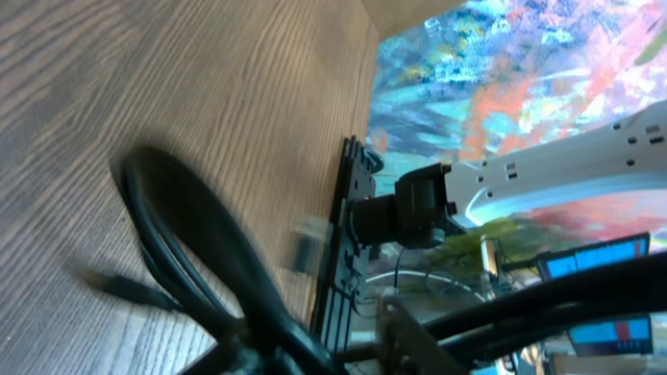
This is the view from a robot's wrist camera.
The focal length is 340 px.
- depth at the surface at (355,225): 17.3 inches.
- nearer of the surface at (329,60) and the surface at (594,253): The surface at (329,60).
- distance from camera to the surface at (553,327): 4.4 inches.
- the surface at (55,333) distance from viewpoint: 7.8 inches.
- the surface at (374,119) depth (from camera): 42.8 inches.
